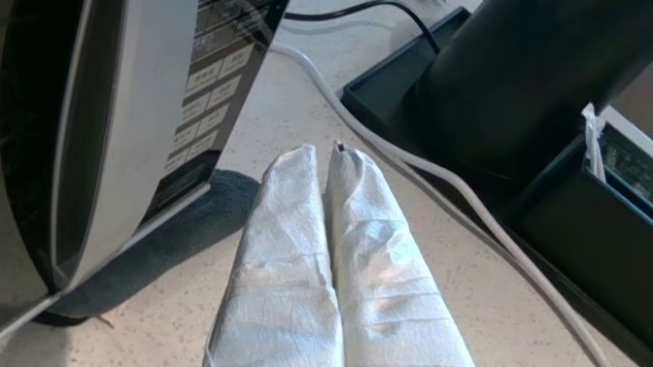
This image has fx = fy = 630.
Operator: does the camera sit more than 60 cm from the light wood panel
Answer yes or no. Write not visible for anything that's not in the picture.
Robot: not visible
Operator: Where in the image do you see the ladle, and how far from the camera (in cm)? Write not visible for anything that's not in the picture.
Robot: not visible
Operator: From this vantage point, how far off is the button panel, in cm? Digits only. Write not visible for anything that's not in the picture.
Robot: 25.8
